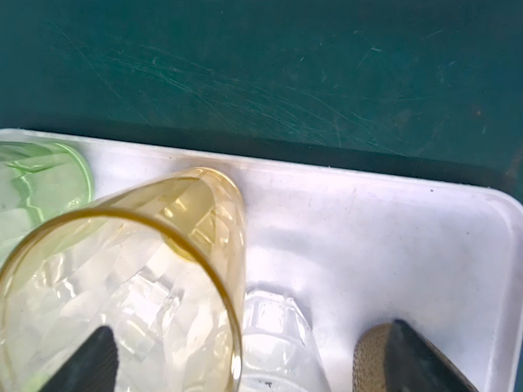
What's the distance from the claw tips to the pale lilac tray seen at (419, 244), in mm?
189
